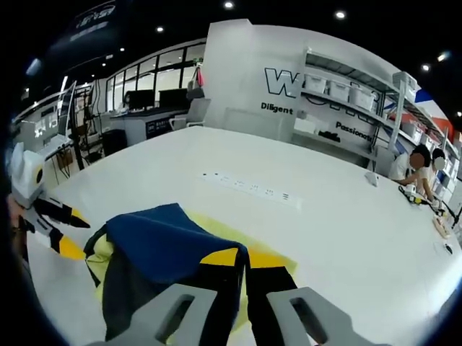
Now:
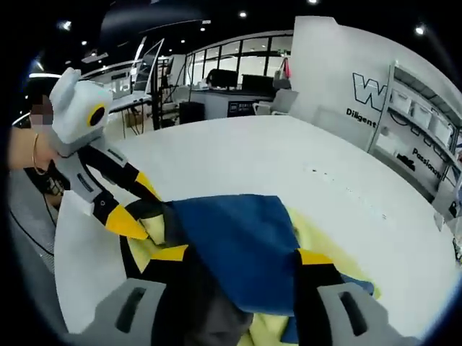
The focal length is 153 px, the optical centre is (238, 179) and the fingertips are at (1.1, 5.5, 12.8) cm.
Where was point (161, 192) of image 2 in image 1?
[89, 218]
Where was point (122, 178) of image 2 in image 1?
[62, 216]
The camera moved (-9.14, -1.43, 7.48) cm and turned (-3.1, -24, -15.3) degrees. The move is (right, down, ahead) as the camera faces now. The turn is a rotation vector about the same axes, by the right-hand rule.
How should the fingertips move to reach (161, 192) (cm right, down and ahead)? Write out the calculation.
Match in image 1: (89, 218)
Lens distortion: too large to triangulate
Depth ~ 23.8 cm
Right of the camera ~ -13.3 cm
Down from the camera ~ 2.1 cm
From the fingertips = (right, down, depth) - fingertips = (-13.3, 2.1, 23.8) - (1.1, 5.5, 12.8) = (-14.4, -3.4, 11.0) cm
Would the fingertips close on that exact spot? no
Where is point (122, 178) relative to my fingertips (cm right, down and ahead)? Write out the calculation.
Match in image 1: (62, 216)
Lens distortion: too large to triangulate
Depth ~ 14.4 cm
Right of the camera ~ -13.9 cm
Down from the camera ~ -0.2 cm
From the fingertips = (right, down, depth) - fingertips = (-13.9, -0.2, 14.4) - (1.1, 5.5, 12.8) = (-15.0, -5.7, 1.6) cm
Would the fingertips close on that exact spot? no
